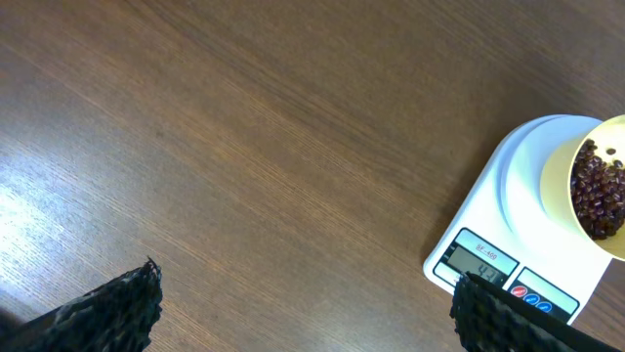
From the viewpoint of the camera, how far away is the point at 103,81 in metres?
0.313

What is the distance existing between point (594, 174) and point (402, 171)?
17.2 centimetres

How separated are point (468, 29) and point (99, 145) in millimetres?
401

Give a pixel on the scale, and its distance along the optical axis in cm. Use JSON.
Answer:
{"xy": [503, 191], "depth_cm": 30.1}

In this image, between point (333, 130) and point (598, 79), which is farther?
point (598, 79)

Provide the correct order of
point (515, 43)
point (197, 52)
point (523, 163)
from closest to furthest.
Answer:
1. point (523, 163)
2. point (197, 52)
3. point (515, 43)

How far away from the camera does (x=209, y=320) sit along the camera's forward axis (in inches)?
12.18

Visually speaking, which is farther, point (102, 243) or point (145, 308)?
point (102, 243)

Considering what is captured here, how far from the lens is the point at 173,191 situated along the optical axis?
0.312 meters

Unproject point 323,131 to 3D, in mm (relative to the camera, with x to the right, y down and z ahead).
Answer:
(11, -46, 324)

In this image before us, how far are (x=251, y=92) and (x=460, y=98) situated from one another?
0.220 m

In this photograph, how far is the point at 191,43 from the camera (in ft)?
1.050

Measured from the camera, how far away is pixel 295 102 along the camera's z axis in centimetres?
32.4

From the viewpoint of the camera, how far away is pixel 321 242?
0.319 meters

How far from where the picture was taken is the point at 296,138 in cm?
32.2

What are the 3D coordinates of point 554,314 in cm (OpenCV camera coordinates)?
(23.9, 13.6, 31.0)

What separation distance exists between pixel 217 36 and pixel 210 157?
0.124 meters

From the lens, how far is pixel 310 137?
1.061 feet
